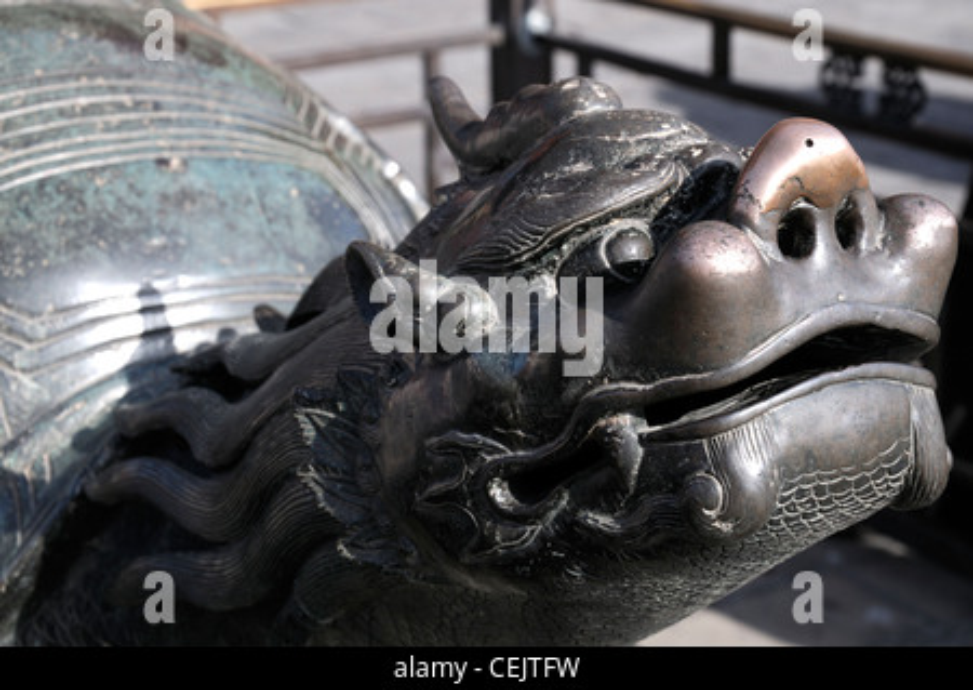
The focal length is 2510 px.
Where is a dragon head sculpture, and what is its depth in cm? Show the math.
Location: (556, 390)
Edges: (24, 624), (952, 254)
Apparent size = √((952 - 24)² + (624 - 254)²) = 999 px
Physical size ≈ 60.0 cm
Depth = focal length · physical size / apparent size = 2510 · 60.0 / 999 = 150.8 cm
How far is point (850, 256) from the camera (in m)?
1.462
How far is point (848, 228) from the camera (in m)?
1.479
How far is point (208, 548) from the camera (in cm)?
178.6
